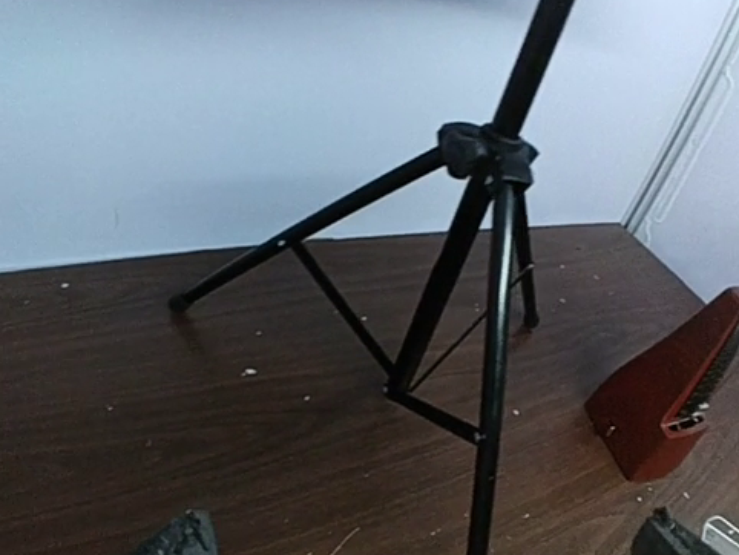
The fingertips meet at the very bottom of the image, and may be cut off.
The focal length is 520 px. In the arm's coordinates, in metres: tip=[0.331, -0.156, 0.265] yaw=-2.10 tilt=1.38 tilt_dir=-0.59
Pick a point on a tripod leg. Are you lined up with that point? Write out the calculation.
Tripod leg: pixel (505, 203)
Where the gripper would land if lowered straight down: below the picture
Offset right in the picture ≈ 0.053 m
Offset up in the picture ≈ 0.214 m
Picture right, in the arm's axes = (cos(yaw), sin(yaw)) = (cos(-2.10), sin(-2.10)) = (-0.505, -0.863)
Picture up, in the arm's axes = (-sin(yaw), cos(yaw)) = (0.863, -0.505)
Move = offset right × picture right + offset up × picture up = 0.053 × (-0.505, -0.863) + 0.214 × (0.863, -0.505) = (0.158, -0.154) m
New position = tip + move = (0.331, -0.156) + (0.158, -0.154) = (0.489, -0.310) m
Length of the move = √(0.158² + (-0.154)²) = 0.221 m
Lined up (within 0.02 m)? 0.221 ≥ 0.02, so no
